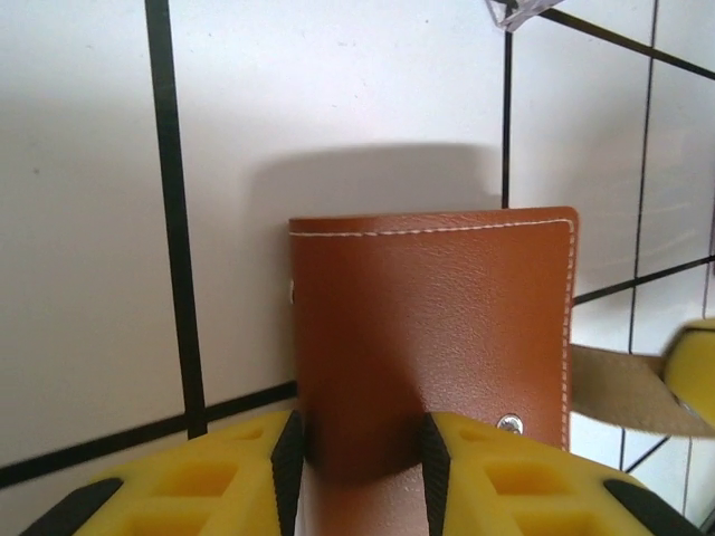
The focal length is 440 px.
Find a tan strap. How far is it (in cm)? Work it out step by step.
Location: (621, 388)
Opposite edges: (637, 430), (648, 356)
Size in the image = √((648 - 637)² + (430 - 356)²) = 75 px
True size ≈ 2.0 cm
Depth = focal length × true size / size in the image = 440 × 2.0 / 75 = 11.7 cm
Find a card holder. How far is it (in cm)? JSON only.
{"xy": [447, 324], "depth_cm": 9.2}
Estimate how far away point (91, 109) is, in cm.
7.2
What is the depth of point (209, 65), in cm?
8.3
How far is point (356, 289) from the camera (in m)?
0.08
